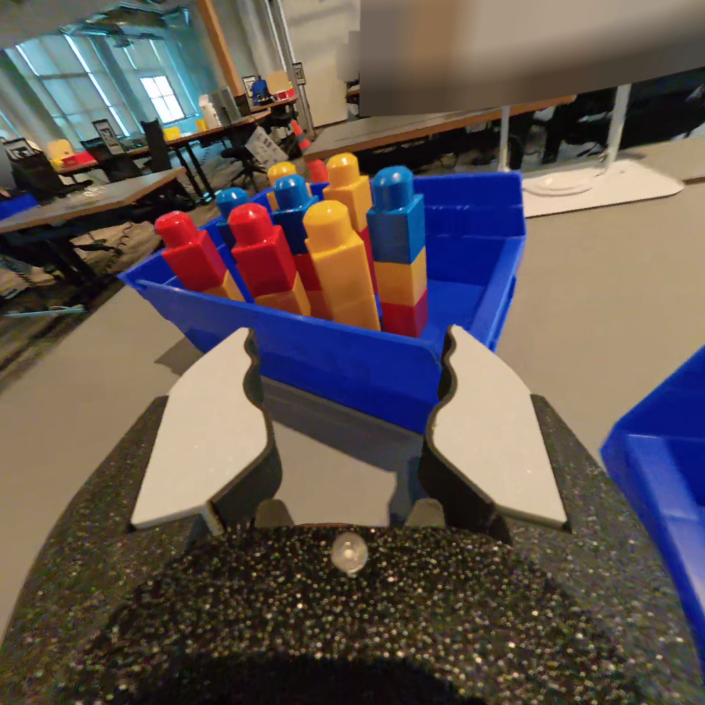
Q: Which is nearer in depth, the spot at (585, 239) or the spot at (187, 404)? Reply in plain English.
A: The spot at (187, 404) is nearer.
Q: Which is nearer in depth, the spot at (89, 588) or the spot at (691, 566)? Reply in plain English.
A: The spot at (89, 588) is nearer.
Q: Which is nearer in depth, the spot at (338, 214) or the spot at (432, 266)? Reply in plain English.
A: The spot at (338, 214) is nearer.
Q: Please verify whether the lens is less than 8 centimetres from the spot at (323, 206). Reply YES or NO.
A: NO.
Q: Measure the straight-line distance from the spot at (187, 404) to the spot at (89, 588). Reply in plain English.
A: 4.3 centimetres
